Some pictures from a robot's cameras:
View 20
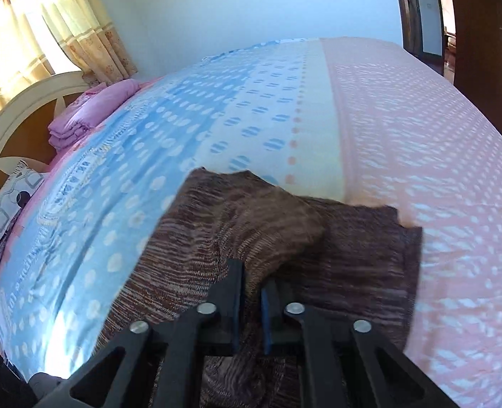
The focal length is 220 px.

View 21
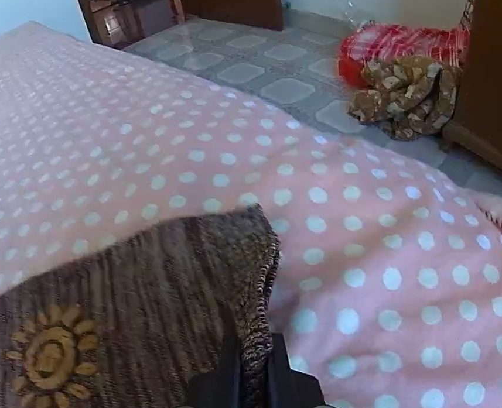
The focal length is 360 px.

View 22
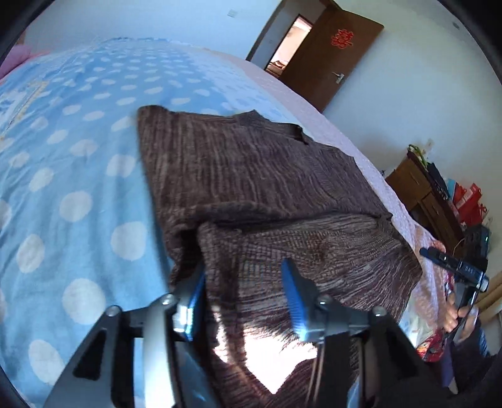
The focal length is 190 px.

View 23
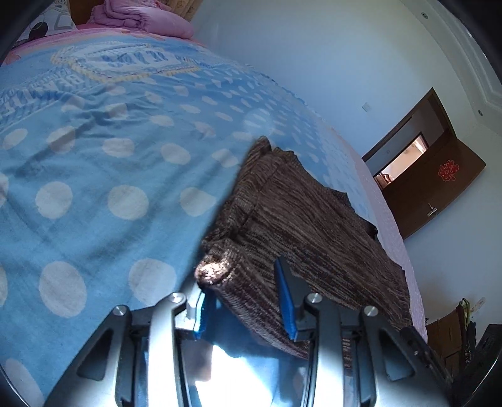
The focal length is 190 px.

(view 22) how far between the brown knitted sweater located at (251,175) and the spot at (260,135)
4 inches
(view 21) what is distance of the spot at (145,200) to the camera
8 inches
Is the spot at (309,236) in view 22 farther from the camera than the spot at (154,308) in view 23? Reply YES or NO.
YES
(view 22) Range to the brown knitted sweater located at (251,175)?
7 inches
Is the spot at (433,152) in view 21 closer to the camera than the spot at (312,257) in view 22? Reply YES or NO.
NO
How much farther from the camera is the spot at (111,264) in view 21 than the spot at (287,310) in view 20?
4 inches
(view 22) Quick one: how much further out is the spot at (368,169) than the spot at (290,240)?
13 inches
